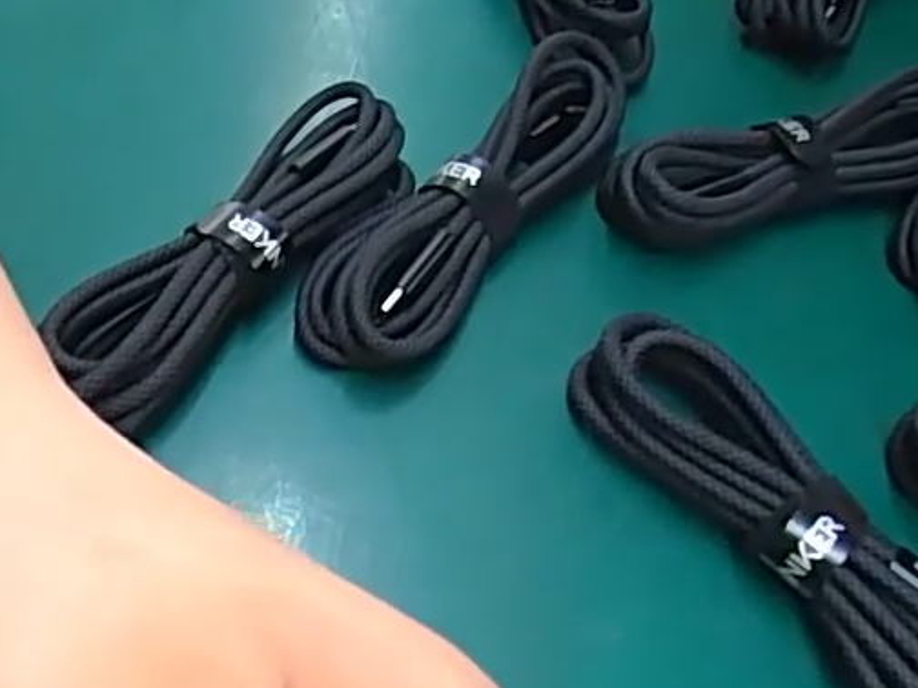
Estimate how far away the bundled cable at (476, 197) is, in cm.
26.8
